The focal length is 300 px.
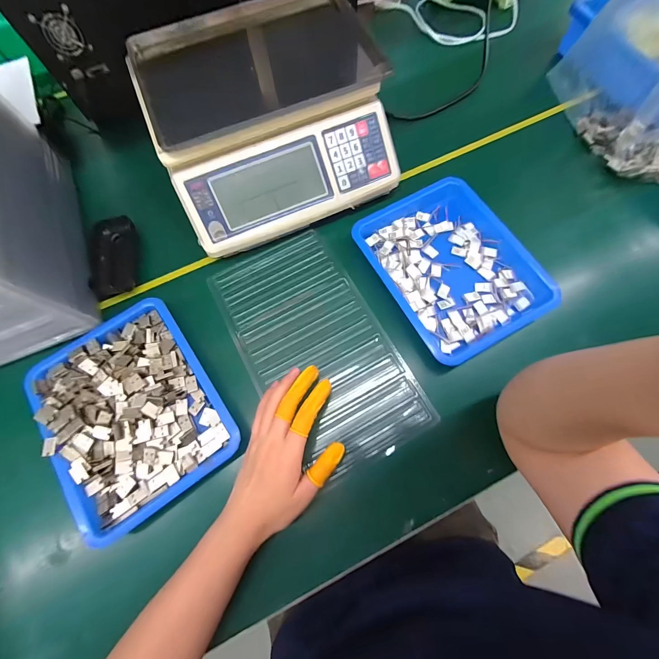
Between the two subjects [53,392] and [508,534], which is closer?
[53,392]

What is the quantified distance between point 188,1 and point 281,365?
570 mm

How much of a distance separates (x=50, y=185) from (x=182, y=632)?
0.50m

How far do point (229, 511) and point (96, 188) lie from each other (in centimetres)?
53.8

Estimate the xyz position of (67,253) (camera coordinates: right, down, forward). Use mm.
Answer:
(-317, -92, 369)

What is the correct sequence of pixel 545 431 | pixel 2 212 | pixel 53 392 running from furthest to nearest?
pixel 53 392 > pixel 2 212 > pixel 545 431

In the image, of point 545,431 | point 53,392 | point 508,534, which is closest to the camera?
point 545,431

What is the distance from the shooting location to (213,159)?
360 millimetres

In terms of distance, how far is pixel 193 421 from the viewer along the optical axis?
341mm

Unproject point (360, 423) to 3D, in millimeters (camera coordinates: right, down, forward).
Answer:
(36, 109, 352)

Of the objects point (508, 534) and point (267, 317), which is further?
point (508, 534)

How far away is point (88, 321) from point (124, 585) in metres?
0.29

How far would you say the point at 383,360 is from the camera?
359mm

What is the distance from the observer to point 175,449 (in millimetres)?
330

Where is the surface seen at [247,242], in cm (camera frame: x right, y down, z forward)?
(-10.6, -11.3, 39.5)

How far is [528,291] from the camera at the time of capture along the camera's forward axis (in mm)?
372

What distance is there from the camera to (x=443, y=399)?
1.183ft

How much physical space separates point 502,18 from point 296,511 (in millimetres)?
861

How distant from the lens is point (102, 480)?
1.042ft

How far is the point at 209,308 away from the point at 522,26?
2.399ft

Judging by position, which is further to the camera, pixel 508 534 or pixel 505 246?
pixel 508 534

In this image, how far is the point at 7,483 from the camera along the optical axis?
34.6 centimetres

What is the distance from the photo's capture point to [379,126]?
0.38 m
